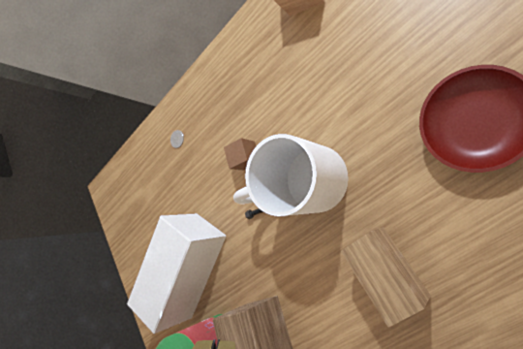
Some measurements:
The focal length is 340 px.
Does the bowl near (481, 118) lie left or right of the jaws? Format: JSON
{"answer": "right"}

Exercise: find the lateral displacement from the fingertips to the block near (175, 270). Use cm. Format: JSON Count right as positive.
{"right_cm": -9.5}

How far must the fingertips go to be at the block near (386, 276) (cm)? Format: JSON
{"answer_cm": 19.1}

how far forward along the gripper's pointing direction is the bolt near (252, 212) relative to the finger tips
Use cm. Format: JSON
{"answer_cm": 26.1}

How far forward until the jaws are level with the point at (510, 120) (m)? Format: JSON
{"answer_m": 0.177}

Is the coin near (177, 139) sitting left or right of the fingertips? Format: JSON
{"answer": "left"}

